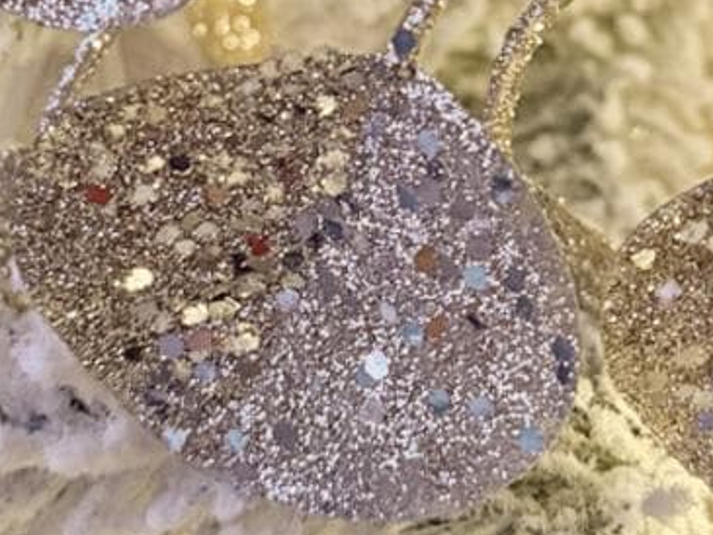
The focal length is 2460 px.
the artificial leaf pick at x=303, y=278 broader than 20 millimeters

yes

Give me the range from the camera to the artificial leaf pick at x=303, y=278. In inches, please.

Looks like 8.4 inches.

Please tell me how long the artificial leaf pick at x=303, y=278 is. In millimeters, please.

Best guess, 54 millimeters.

